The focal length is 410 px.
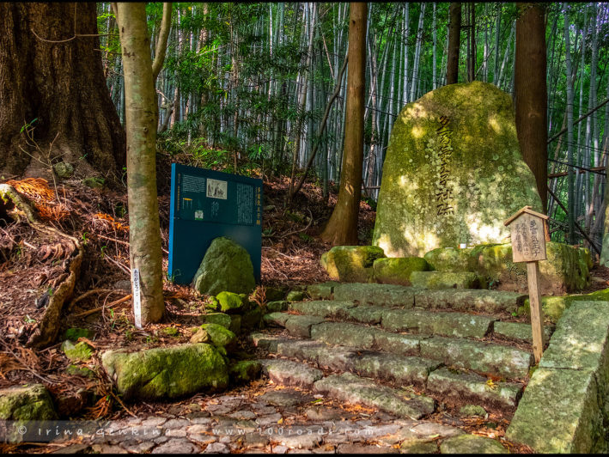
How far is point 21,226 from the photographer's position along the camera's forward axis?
3401 mm

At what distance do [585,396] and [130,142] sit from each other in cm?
327

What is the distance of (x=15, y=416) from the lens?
2031mm

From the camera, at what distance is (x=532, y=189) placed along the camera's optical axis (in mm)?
4624

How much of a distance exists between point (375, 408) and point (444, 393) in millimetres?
458

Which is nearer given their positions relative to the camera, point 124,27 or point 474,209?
point 124,27

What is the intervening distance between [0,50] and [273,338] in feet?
12.9

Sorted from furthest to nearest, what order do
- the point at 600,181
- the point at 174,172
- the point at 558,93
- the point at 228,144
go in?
1. the point at 558,93
2. the point at 600,181
3. the point at 228,144
4. the point at 174,172

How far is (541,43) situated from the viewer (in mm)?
5978

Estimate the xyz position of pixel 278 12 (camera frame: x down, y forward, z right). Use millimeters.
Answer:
(-4729, 9066, -565)

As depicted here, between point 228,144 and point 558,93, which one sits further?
point 558,93

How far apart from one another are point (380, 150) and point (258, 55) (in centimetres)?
396

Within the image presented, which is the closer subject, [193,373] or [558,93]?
[193,373]

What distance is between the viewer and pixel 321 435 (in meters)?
2.21

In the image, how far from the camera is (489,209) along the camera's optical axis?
15.5 feet

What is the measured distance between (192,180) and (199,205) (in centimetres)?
25

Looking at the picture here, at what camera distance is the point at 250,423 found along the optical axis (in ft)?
7.82

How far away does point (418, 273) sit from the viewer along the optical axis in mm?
4380

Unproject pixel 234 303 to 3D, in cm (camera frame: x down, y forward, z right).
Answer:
(68, 377, -63)

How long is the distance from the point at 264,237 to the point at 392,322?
3.09 m

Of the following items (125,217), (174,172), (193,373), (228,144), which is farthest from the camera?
(228,144)

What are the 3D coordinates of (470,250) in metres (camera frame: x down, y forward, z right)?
(0.23, 4.40, 1.75)

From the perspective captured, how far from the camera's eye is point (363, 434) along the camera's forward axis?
2.23m
